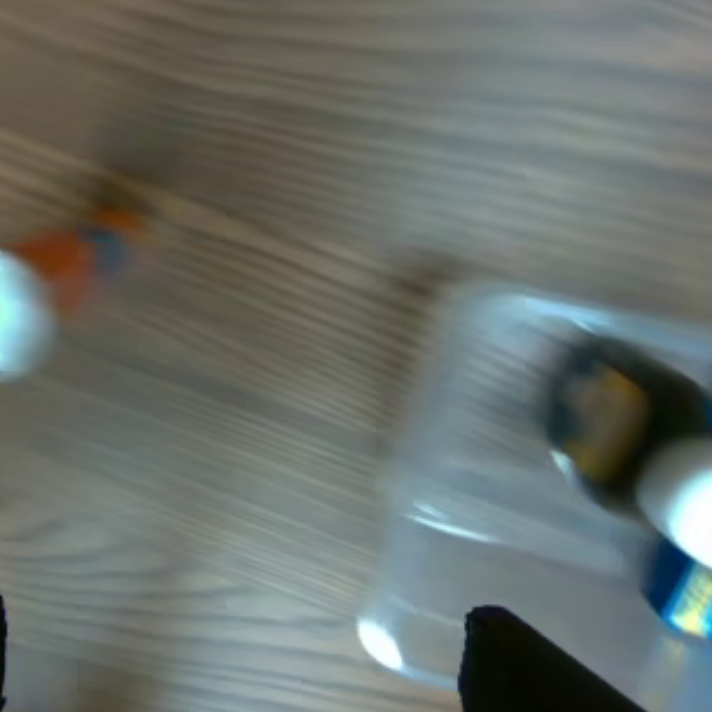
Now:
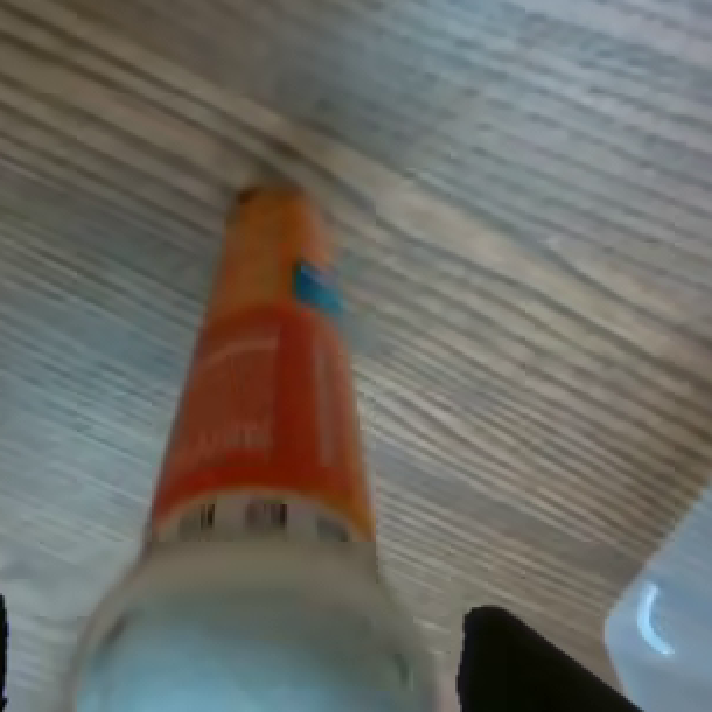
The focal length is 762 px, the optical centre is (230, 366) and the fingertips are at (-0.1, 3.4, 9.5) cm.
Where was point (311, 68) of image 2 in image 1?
[111, 137]
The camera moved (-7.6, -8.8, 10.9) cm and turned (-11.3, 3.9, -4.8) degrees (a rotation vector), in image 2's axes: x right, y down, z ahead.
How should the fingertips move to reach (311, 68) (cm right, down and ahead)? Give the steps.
Match in image 1: (111, 137)
Lens distortion: small
Corrected for the turn = (111, 137) rotated by (11.3, -3.9, 4.8) degrees = (73, -57)
Disparity in x = 73 - 311 = -238 px
Pixels from centre = 73 - 230 = -157 px
Depth = (focal length * move right - pixels from centre * move ahead) / disparity = (762 * (-7.6) - (-157) * 10.9) / (-238) = (-5791.2 - (-1711.3)) / (-238) = -4079.9 / (-238) = 17.1 cm
Right of the camera = (x - centre x) * depth / focal length = (311 - 230) * 17.1 / 762 = 1.8 cm
Down from the camera = (y - centre y) * depth / focal length = (68 - 366) * 17.1 / 762 = -6.7 cm
From the fingertips = (right, down, depth) - fingertips = (1.8, -6.7, 17.1) - (-0.1, 3.4, 9.5) = (1.9, -10.1, 7.6) cm
Between the fingers? no
